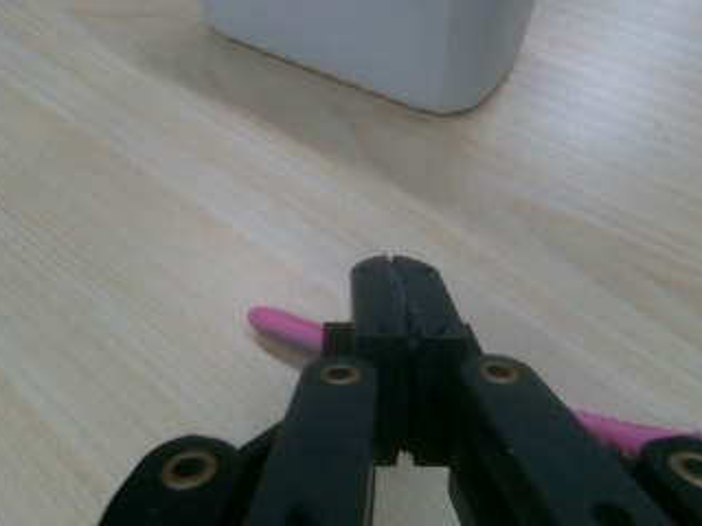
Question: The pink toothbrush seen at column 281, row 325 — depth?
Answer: 142 mm

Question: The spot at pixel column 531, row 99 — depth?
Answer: 195 mm

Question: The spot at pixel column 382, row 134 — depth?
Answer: 188 mm

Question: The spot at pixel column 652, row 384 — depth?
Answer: 134 mm

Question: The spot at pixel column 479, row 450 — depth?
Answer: 63 mm

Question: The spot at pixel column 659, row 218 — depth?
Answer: 162 mm

